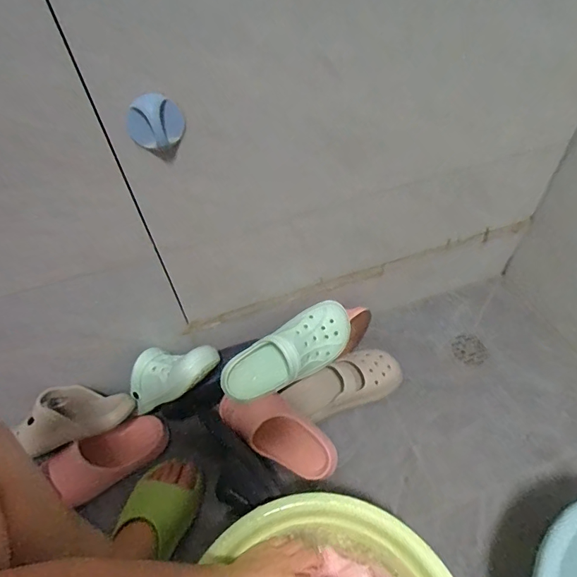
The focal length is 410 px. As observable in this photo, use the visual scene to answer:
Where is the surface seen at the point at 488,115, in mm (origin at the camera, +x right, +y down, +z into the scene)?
(301, -260, 622)

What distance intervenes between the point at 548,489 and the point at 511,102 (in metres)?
0.628

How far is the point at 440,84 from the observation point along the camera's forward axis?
0.579m

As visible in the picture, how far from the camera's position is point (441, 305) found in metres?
0.941

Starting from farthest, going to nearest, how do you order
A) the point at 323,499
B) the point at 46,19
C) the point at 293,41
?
the point at 323,499, the point at 293,41, the point at 46,19

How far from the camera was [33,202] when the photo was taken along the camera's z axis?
1.603 feet

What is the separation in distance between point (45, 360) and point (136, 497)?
27.5 centimetres

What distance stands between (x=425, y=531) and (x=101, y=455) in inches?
22.17

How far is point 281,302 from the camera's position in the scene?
2.596 feet

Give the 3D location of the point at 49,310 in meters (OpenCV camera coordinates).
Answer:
(-0.367, 0.034, 0.636)

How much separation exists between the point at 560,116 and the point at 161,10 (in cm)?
61.4

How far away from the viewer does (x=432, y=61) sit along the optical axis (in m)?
0.556

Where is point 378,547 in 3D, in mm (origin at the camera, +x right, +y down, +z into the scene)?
(124, 357, 571)

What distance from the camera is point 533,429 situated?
76.1 cm

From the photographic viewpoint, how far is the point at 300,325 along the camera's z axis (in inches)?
28.63

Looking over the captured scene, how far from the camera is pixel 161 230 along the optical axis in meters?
0.591

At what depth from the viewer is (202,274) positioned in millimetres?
685

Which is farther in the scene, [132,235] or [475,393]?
[475,393]

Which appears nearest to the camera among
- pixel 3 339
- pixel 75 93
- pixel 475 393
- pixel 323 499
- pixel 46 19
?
pixel 46 19

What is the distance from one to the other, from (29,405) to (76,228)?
0.402 m

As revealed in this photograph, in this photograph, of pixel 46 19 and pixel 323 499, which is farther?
pixel 323 499

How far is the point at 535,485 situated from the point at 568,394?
0.190 metres
